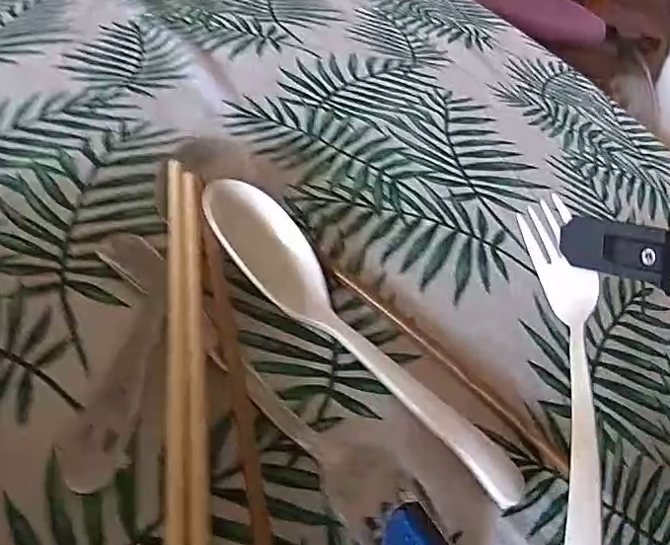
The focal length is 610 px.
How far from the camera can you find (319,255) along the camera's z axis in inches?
9.41

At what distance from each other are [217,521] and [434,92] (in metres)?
0.310

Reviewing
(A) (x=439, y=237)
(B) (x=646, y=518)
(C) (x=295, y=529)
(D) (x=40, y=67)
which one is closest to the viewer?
(C) (x=295, y=529)

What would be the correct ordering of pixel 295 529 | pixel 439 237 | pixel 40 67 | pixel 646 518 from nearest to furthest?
pixel 295 529, pixel 646 518, pixel 439 237, pixel 40 67

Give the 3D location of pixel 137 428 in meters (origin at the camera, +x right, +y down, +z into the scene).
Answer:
(-0.059, 0.047, 0.171)

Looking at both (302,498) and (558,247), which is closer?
(302,498)

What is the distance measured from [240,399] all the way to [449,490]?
0.242 ft

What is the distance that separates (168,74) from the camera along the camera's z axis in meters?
0.325

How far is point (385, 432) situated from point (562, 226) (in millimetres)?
102

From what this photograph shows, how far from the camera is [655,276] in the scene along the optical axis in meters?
0.184

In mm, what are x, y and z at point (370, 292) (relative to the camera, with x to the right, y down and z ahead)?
(14, 8, 235)

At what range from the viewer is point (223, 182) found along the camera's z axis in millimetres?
228

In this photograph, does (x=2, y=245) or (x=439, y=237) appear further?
(x=439, y=237)

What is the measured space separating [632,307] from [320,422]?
18.3cm

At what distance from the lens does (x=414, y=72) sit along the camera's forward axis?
1.298ft

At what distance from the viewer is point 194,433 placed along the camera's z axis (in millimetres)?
166

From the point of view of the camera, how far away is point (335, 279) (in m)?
0.236

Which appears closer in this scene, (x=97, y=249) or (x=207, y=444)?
(x=207, y=444)

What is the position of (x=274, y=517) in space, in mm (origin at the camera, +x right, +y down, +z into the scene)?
(-15, 69, 163)

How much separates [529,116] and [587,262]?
8.62 inches

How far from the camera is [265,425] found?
0.602ft

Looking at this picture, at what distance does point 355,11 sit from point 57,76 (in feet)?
0.844

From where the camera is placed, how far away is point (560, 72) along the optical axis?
49.1 centimetres
